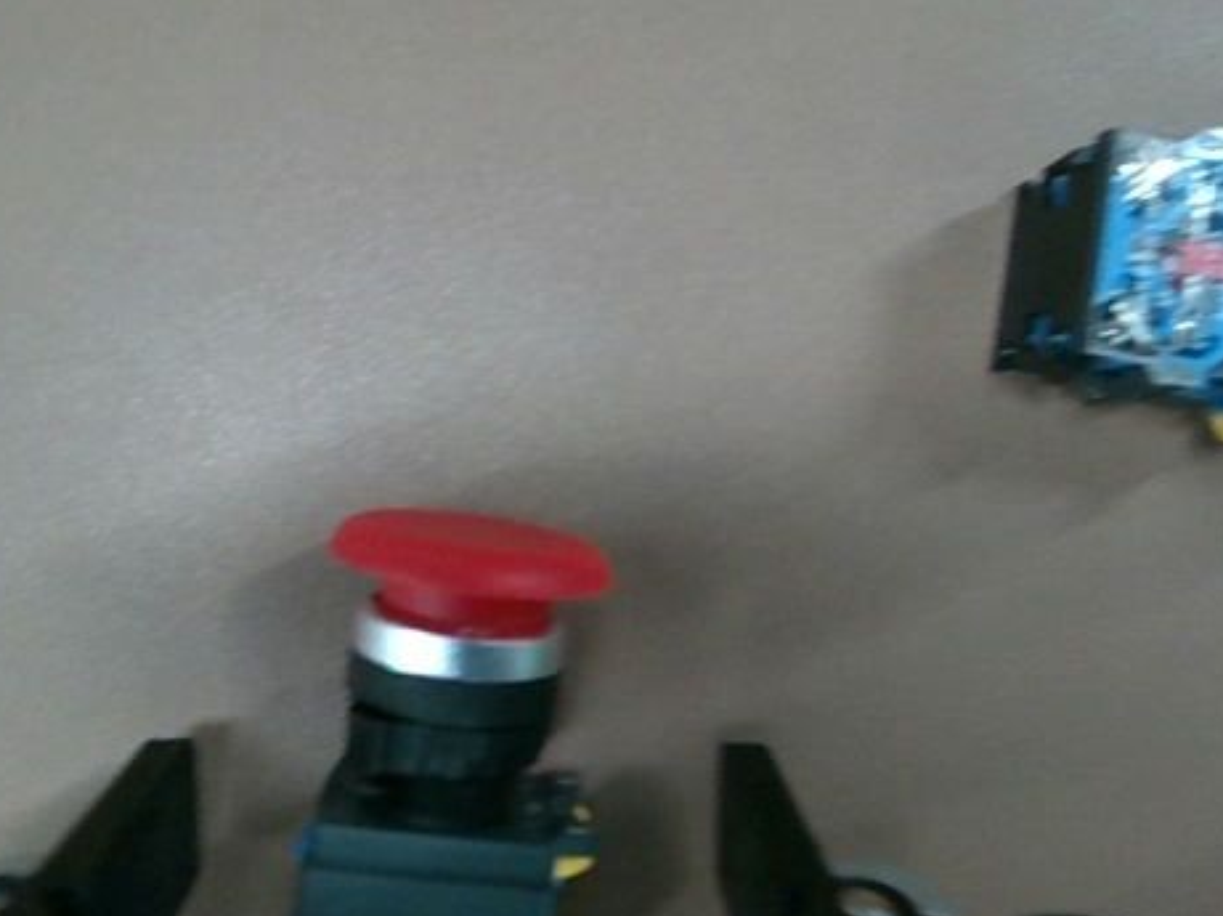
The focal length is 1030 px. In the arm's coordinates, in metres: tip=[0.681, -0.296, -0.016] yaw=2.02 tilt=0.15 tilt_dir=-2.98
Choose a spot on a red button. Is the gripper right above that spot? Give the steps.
Red button: pixel (465, 710)
Spot straight below the gripper: (458, 777)
Error right in the picture ≈ 0.002 m
Error up in the picture ≈ 0.020 m
Picture right, in the arm's axes = (cos(yaw), sin(yaw)) = (cos(2.02), sin(2.02)) = (-0.434, 0.901)
Picture up, in the arm's axes = (-sin(yaw), cos(yaw)) = (-0.901, -0.434)
Move = error right × picture right + error up × picture up = 0.002 × (-0.434, 0.901) + 0.020 × (-0.901, -0.434) = (-0.019, -0.007) m
Goal = tip + move = (0.681, -0.296) + (-0.019, -0.007) = (0.662, -0.303) m
Length of the move = √((-0.019)² + (-0.007)²) = 0.02025 m
Lined up (within 0.02 m)? 0.02025 ≥ 0.02, so no
